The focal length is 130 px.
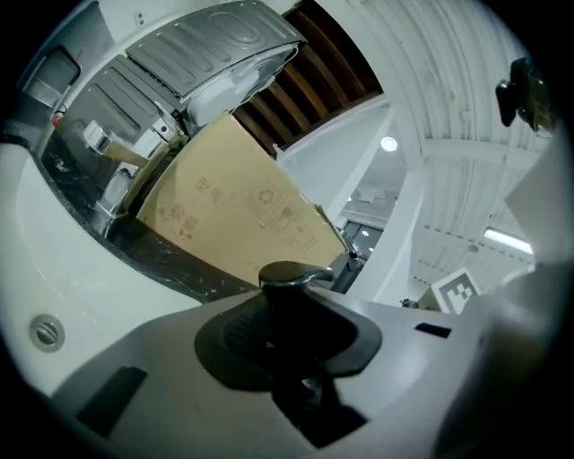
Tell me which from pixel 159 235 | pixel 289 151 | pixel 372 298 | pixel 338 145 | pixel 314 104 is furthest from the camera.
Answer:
pixel 289 151

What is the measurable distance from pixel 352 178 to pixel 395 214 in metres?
0.91

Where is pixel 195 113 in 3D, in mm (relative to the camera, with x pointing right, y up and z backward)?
(-376, 474, -409)

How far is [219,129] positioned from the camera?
207 mm

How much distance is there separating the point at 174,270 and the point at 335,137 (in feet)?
5.26

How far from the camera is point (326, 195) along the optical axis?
781mm

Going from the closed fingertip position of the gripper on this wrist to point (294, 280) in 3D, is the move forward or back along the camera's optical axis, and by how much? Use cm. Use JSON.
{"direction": "back", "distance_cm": 2.1}

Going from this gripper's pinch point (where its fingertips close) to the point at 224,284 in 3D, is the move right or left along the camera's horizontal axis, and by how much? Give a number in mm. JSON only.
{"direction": "left", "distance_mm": 129}

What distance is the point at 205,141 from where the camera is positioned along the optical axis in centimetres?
20.6

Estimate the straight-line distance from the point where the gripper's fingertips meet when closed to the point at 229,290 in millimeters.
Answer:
189

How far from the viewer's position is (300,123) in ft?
4.60

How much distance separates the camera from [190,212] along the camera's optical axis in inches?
9.16

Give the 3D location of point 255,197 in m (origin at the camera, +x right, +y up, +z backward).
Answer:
(-0.059, 0.057, -0.270)

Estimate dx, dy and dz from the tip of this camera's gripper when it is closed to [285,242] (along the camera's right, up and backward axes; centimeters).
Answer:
(-0.5, 1.1, -22.5)

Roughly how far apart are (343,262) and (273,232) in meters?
0.98

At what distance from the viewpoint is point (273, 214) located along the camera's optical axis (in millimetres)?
297

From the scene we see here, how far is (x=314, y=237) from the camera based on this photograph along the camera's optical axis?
1.205ft

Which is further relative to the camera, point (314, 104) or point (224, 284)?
point (314, 104)

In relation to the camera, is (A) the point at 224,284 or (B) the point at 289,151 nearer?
(A) the point at 224,284

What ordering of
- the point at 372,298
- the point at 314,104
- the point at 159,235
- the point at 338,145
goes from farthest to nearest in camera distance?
1. the point at 314,104
2. the point at 338,145
3. the point at 372,298
4. the point at 159,235

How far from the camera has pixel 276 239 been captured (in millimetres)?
323

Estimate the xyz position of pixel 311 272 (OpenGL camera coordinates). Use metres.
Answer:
(0.020, -0.036, -0.097)

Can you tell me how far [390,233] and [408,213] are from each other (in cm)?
30.1

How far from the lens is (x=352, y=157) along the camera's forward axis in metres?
0.83

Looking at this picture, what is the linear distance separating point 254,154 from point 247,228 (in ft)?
0.50

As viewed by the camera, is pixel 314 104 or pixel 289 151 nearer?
pixel 314 104

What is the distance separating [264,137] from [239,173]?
1.81 m
